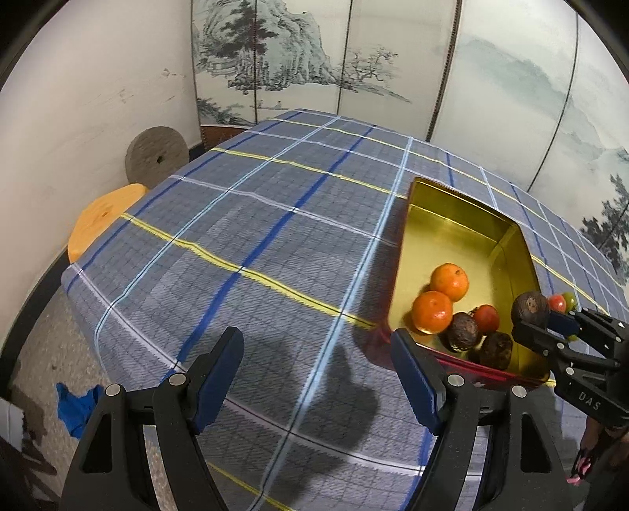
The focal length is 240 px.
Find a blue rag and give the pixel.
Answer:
(77, 409)

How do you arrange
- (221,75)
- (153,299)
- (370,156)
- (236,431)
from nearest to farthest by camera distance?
1. (236,431)
2. (153,299)
3. (370,156)
4. (221,75)

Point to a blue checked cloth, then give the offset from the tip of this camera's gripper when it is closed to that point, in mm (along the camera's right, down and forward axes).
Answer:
(256, 236), offset (-64, -67, 127)

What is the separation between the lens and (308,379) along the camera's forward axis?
167 millimetres

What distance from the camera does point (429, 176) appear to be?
392 millimetres

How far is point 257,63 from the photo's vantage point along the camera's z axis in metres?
0.925

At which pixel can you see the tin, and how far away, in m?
(452, 204), 0.286 m

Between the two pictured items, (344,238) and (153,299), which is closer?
(153,299)

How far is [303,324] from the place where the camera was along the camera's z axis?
0.646 ft

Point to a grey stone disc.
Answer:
(157, 157)

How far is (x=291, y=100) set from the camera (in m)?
1.051

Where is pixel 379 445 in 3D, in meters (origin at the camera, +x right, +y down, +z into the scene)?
(0.046, 0.129, 0.135)

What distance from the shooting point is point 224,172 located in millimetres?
343

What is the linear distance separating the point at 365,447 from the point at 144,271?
0.264 meters

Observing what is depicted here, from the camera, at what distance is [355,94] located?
2.921 feet

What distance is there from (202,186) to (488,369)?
15.54 inches

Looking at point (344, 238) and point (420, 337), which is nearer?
point (420, 337)

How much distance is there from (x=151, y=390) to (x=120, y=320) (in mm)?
170

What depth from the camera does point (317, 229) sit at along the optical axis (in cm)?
27.0

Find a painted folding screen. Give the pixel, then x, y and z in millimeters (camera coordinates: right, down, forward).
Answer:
(315,59), at (1, -991, 842)

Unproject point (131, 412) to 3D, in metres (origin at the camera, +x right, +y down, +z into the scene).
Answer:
(-0.064, 0.051, 0.054)

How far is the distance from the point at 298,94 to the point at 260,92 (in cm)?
23.4

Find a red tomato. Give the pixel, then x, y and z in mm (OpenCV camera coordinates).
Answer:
[486, 317], at (162, 49, 181)
